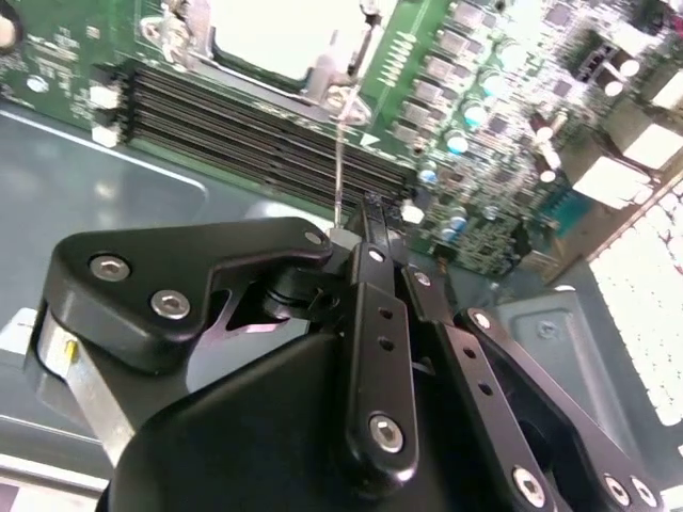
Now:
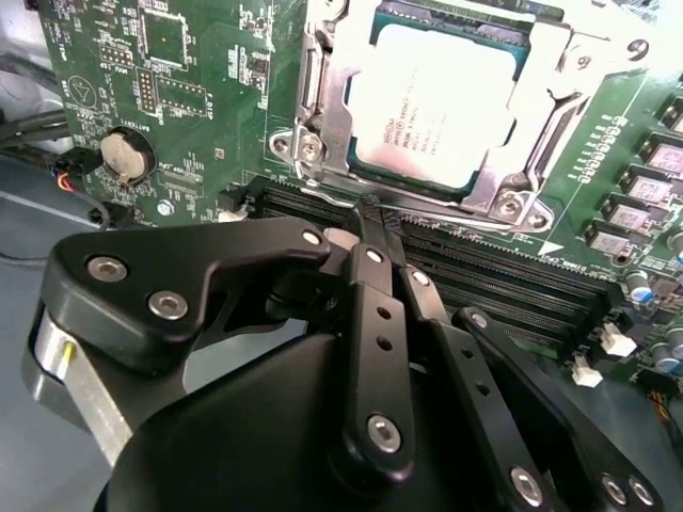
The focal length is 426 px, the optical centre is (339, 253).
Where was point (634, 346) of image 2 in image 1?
[422, 215]
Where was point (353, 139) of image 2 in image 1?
[213, 28]
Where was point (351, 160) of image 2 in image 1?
[212, 48]
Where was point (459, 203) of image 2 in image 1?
[300, 95]
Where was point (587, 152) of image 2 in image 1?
[390, 60]
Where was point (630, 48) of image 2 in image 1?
out of view
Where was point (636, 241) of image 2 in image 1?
[425, 136]
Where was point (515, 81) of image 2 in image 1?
out of view
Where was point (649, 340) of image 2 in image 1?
[438, 218]
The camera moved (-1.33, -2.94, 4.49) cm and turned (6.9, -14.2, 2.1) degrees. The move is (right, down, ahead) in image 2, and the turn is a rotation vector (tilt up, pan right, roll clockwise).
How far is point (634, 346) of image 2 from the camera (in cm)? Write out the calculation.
Same point in image 1: (422, 215)
Lens distortion: small
Without the rotation = (422, 215) rotated by (-6.9, 14.2, -2.1) degrees = (539, 260)
Parallax in x = 539 − 634 = -95 px
Pixels from centre = 539 − 339 = 200 px
Depth = (focal length × move right − pixels from centre × move ahead) ÷ parallax = (426 × (-1.33) − 200 × 4.49) ÷ (-95) = (-566.58 − 898) ÷ (-95) = -1464.58 ÷ (-95) = 15.4 cm
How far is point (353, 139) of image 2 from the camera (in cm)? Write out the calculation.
Same point in image 1: (213, 28)
Lens distortion: small
Without the rotation = (213, 28) rotated by (-6.9, 14.2, -2.1) degrees = (319, 100)
Parallax in y = 100 − 139 = -39 px
Pixels from centre = 100 − 253 = -153 px
Depth = (focal length × move down − pixels from centre × move ahead) ÷ parallax = (426 × (-2.94) − (-153) × 4.49) ÷ (-39) = (-1252.44 − (-686.97)) ÷ (-39) = -565.47 ÷ (-39) = 14.5 cm
